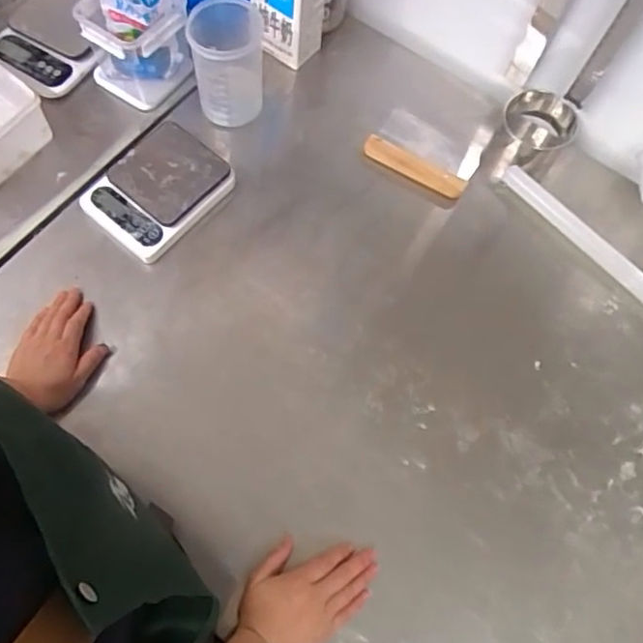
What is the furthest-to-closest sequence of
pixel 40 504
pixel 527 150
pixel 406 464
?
pixel 527 150 > pixel 406 464 > pixel 40 504

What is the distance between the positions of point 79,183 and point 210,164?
0.597 feet

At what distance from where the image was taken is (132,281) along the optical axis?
2.453 feet

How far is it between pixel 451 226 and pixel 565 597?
0.466m

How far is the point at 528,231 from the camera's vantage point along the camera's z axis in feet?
2.719

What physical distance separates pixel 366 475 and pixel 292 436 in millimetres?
96

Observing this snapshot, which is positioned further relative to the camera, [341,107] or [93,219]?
[341,107]

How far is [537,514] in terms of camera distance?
0.673 m

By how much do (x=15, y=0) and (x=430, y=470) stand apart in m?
0.917

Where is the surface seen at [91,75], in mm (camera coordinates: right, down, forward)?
(-336, -357, 843)

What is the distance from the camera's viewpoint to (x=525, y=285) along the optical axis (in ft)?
2.594

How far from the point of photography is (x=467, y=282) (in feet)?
2.576

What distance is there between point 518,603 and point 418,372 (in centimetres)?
27.1

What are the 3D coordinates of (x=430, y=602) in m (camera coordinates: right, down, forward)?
(0.116, 0.301, 0.627)

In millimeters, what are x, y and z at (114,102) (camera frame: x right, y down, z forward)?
(-301, -318, 842)

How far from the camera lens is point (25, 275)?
744 millimetres

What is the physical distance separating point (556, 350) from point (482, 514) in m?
0.229

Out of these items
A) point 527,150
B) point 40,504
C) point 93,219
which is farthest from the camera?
point 527,150

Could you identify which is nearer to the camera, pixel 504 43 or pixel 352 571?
pixel 352 571

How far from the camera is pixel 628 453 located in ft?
2.314

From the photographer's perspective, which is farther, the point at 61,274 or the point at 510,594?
the point at 61,274

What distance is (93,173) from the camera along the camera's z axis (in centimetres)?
78.5

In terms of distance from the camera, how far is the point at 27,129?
2.494 ft
